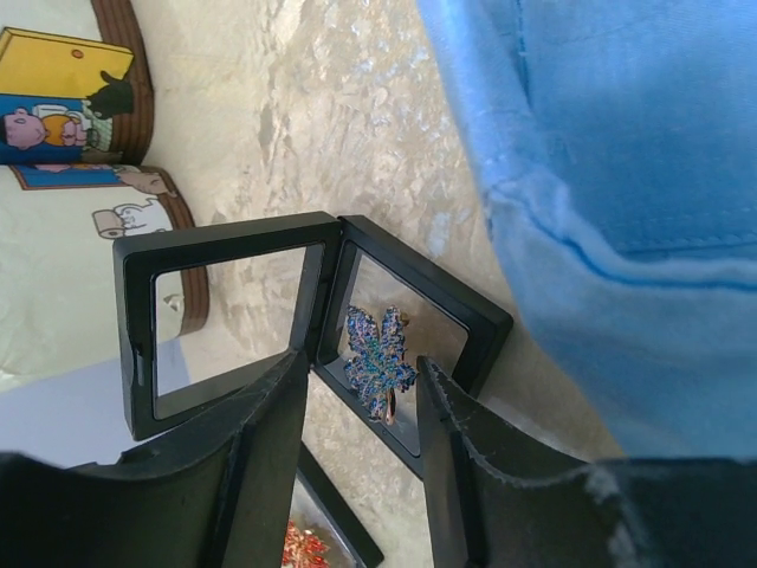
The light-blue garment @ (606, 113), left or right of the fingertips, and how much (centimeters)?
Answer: 5.6 cm right
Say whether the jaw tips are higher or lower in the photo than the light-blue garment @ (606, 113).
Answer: lower
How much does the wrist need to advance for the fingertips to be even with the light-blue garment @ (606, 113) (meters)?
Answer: 0.014 m
